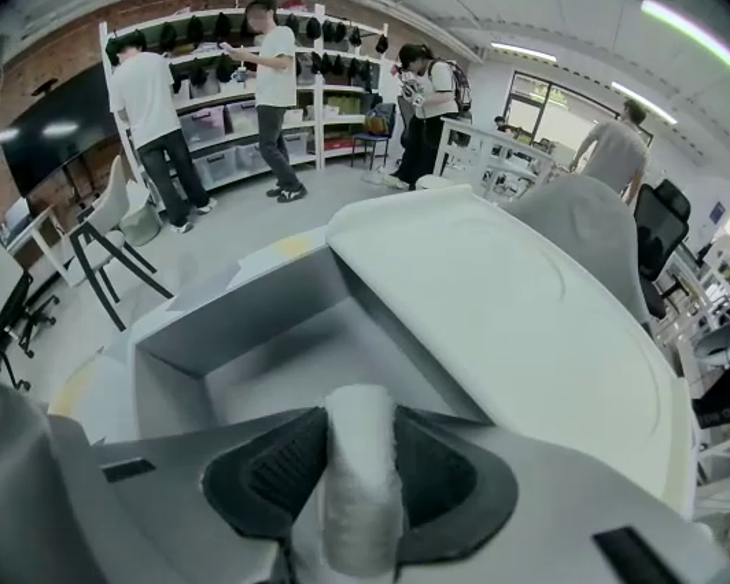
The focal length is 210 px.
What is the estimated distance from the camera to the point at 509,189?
9.079ft

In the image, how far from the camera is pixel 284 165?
61.12 inches

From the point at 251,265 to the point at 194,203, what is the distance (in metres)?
2.044

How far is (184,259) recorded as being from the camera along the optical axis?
116.9 centimetres

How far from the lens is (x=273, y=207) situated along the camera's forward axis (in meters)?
1.709

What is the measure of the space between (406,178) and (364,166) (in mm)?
971

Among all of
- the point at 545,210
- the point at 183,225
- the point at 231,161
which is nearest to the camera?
the point at 545,210

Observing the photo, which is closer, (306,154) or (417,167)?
(417,167)

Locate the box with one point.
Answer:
(264, 357)

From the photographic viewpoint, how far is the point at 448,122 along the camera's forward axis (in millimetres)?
1285

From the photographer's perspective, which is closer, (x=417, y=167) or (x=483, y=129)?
(x=483, y=129)

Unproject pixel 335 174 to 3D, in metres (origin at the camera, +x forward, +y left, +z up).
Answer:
(2.370, 0.357, 1.450)

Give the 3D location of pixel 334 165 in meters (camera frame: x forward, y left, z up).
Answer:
(2.631, 0.419, 1.766)

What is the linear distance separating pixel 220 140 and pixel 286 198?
89.0 centimetres

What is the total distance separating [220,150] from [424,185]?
75.42 inches

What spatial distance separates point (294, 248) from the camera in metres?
0.212

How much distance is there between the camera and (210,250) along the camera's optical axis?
4.128ft

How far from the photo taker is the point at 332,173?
239.2 cm
